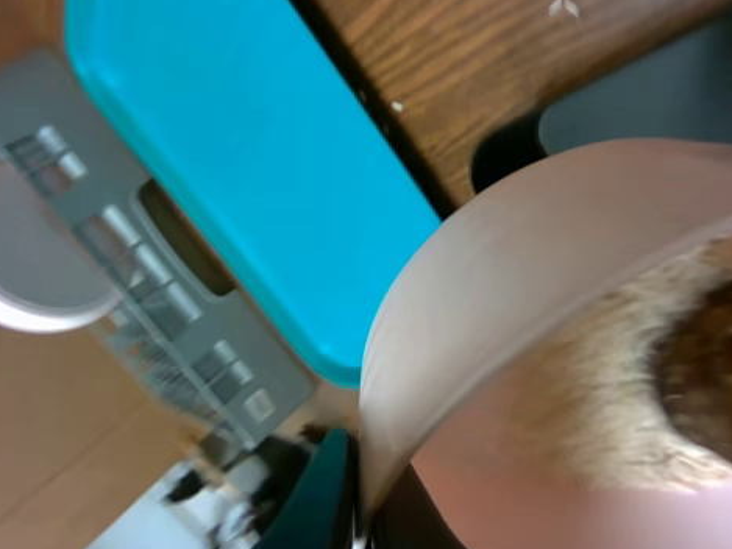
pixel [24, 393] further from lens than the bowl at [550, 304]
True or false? True.
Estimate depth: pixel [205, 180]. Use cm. Roughly 47.1 centimeters.
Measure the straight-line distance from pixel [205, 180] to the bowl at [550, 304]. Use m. Roughly 0.453 meters.
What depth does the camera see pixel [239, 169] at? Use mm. Roughly 415 millimeters.
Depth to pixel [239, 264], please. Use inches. Roughly 20.6 inches.
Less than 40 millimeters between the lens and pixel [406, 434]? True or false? False.
